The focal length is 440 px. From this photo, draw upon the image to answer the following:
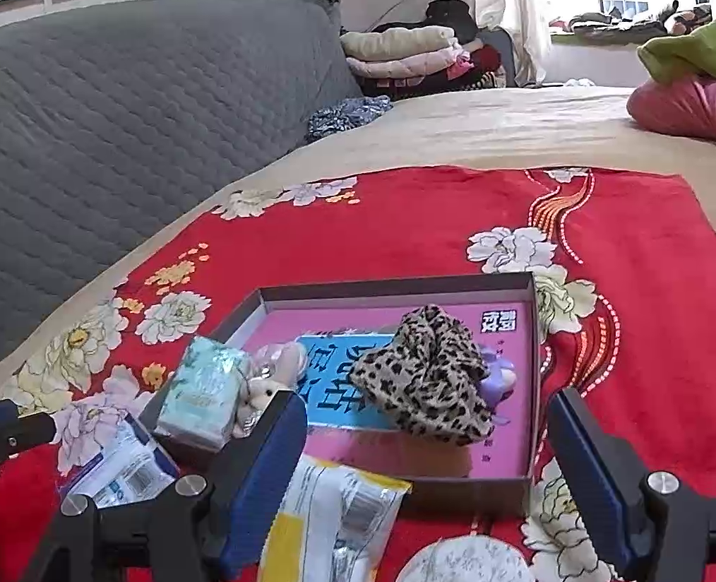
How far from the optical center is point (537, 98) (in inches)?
52.42

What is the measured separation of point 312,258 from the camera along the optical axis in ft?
1.88

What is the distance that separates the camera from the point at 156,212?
2.917 feet

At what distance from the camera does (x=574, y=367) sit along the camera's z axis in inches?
11.47

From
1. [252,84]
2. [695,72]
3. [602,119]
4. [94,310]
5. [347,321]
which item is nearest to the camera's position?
[347,321]

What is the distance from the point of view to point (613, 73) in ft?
7.15

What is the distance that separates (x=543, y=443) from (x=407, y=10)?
9.508ft

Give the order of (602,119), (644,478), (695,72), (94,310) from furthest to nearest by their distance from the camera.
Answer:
(602,119), (695,72), (94,310), (644,478)

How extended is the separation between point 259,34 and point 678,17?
100.47 inches

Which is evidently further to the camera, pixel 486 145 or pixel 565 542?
pixel 486 145

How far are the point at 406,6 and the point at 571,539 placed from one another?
2.99 meters

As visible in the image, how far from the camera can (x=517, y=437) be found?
0.25 metres

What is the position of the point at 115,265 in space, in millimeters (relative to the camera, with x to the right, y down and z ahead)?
(-491, -48, 772)

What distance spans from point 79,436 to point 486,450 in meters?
0.38

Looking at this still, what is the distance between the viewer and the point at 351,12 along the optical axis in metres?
2.26

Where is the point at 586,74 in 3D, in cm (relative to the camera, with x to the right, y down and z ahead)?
(142.2, -141.5, 225.8)

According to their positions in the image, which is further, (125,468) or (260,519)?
(125,468)

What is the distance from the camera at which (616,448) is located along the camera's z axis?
0.08 meters

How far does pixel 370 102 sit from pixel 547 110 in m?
0.72

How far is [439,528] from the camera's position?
220 mm

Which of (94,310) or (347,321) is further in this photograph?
(94,310)

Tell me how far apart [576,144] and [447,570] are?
0.87 metres

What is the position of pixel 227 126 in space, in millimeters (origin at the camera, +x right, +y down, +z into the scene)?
(-376, -449, 1111)
